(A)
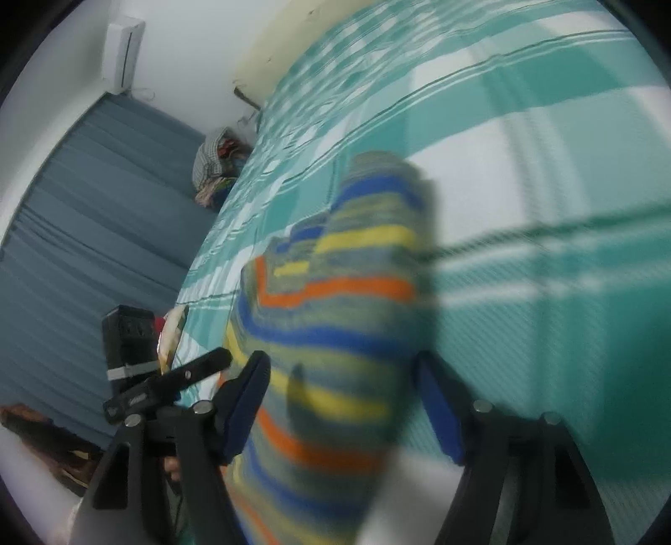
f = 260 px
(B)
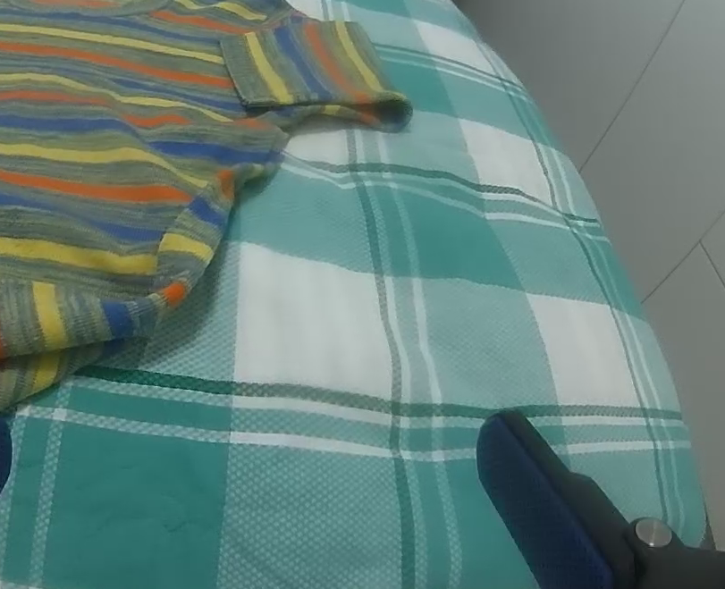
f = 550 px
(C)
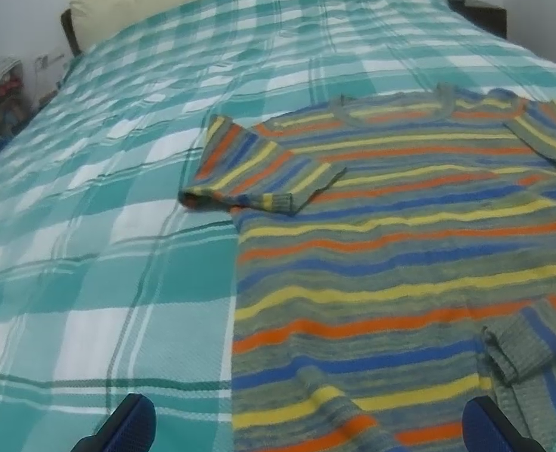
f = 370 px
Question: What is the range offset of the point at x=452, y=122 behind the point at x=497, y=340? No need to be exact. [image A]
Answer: approximately 5 cm

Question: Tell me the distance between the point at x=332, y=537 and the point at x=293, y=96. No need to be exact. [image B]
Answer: approximately 28 cm

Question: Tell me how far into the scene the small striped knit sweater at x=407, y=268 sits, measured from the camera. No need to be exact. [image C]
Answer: approximately 25 cm

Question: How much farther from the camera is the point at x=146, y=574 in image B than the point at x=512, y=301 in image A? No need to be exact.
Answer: 11 cm

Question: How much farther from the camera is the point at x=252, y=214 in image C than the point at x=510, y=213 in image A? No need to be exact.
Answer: 27 cm

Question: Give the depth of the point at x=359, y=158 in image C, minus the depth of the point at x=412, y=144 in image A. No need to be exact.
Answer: 26 cm

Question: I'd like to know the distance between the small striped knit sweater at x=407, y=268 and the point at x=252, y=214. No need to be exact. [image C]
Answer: approximately 15 cm

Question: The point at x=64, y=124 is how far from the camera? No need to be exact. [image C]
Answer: approximately 106 cm

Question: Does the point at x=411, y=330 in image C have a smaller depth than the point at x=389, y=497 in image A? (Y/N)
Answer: N

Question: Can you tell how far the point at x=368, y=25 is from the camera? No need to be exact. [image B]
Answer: approximately 48 cm

